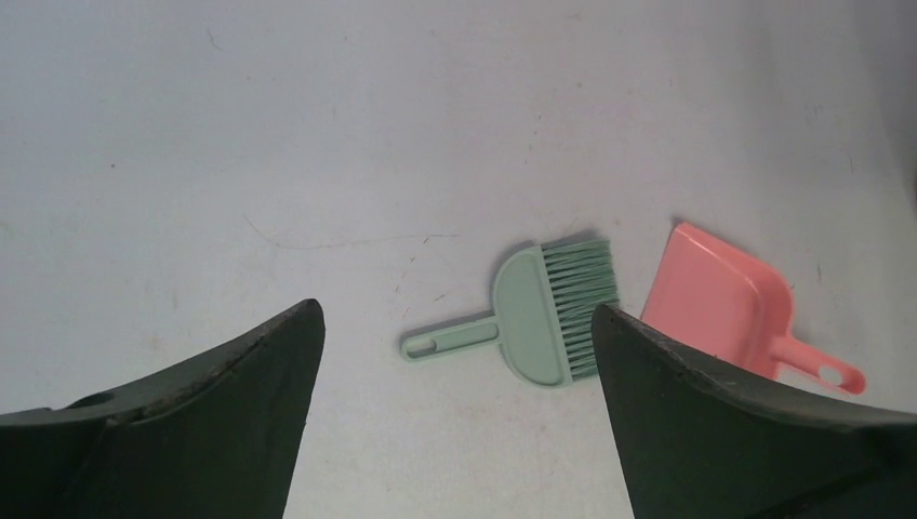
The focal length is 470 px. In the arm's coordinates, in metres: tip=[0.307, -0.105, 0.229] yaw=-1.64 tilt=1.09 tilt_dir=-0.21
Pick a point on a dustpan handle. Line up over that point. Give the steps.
Dustpan handle: pixel (800, 356)
Spot straight below the gripper: (387, 337)
Gap right in the image ≈ 0.368 m
Gap up in the image ≈ -0.019 m
Image right, in the arm's axes = (cos(yaw), sin(yaw)) = (cos(-1.64), sin(-1.64)) = (-0.069, -0.998)
Image up, in the arm's axes = (-sin(yaw), cos(yaw)) = (0.998, -0.069)
Move = gap right * image right + gap up * image up = 0.368 * (-0.069, -0.998) + (-0.019) * (0.998, -0.069) = (-0.044, -0.366) m
Goal = tip + move = (0.307, -0.105) + (-0.044, -0.366) = (0.263, -0.471) m
Distance to move = sqrt((-0.044)^2 + (-0.366)^2) = 0.369 m
Lined up already (within 0.02 m)? 0.369 >= 0.02, so no
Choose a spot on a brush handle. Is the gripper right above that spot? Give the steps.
Brush handle: pixel (466, 335)
Spot straight below the gripper: (387, 337)
Gap right in the image ≈ 0.063 m
Gap up in the image ≈ 0.001 m
Image right, in the arm's axes = (cos(yaw), sin(yaw)) = (cos(-1.64), sin(-1.64)) = (-0.069, -0.998)
Image up, in the arm's axes = (-sin(yaw), cos(yaw)) = (0.998, -0.069)
Move = gap right * image right + gap up * image up = 0.063 * (-0.069, -0.998) + 0.001 * (0.998, -0.069) = (-0.003, -0.063) m
Goal = tip + move = (0.307, -0.105) + (-0.003, -0.063) = (0.304, -0.168) m
Distance to move = sqrt((-0.003)^2 + (-0.063)^2) = 0.063 m
Lined up (within 0.02 m)? 0.063 >= 0.02, so no
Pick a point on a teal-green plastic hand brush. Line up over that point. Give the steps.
Teal-green plastic hand brush: pixel (555, 280)
Spot straight below the gripper: (387, 337)
Gap right in the image ≈ 0.142 m
Gap up in the image ≈ 0.049 m
Image right, in the arm's axes = (cos(yaw), sin(yaw)) = (cos(-1.64), sin(-1.64)) = (-0.069, -0.998)
Image up, in the arm's axes = (-sin(yaw), cos(yaw)) = (0.998, -0.069)
Move = gap right * image right + gap up * image up = 0.142 * (-0.069, -0.998) + 0.049 * (0.998, -0.069) = (0.039, -0.145) m
Goal = tip + move = (0.307, -0.105) + (0.039, -0.145) = (0.346, -0.250) m
Distance to move = sqrt(0.039^2 + (-0.145)^2) = 0.150 m
Lined up already (within 0.02 m)? 0.150 >= 0.02, so no
